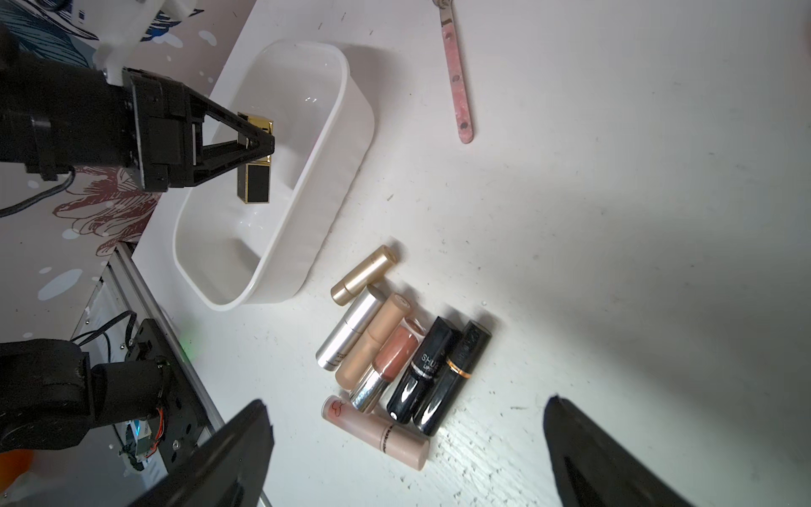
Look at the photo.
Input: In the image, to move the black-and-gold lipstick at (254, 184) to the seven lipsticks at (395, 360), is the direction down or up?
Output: Down
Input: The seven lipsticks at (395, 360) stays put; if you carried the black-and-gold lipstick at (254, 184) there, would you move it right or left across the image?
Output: Right
